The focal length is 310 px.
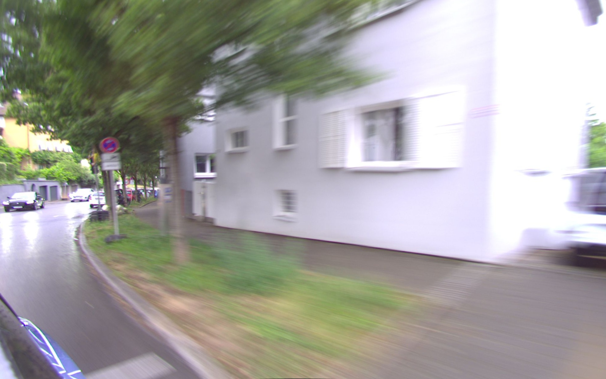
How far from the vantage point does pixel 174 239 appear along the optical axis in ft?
28.4

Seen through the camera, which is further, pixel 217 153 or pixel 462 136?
pixel 217 153

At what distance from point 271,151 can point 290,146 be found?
65 cm

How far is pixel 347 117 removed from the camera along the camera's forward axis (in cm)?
669

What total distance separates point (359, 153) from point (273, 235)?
347 centimetres

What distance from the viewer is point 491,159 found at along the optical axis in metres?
4.74

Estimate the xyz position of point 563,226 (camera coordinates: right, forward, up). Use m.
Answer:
(3.81, 4.52, -0.54)

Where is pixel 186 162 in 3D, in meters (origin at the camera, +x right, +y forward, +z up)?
(-5.61, 15.81, 1.25)

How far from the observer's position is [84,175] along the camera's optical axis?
166 ft

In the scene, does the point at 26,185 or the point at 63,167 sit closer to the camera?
the point at 26,185

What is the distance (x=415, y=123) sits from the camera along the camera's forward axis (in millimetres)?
5538

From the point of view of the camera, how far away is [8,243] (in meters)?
9.62

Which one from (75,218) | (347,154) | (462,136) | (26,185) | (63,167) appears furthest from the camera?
(63,167)

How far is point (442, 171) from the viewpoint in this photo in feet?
17.3

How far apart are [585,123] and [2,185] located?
45.5 metres

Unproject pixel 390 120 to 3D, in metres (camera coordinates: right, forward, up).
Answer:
(1.84, 6.24, 1.31)

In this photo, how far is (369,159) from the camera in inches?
262

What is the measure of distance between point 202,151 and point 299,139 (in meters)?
9.68

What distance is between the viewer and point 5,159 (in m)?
41.4

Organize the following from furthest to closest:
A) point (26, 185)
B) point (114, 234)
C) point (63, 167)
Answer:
point (63, 167) → point (26, 185) → point (114, 234)

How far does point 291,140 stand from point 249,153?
1509 millimetres

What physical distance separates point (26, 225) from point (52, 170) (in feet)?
121

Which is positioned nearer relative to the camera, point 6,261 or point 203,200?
point 6,261
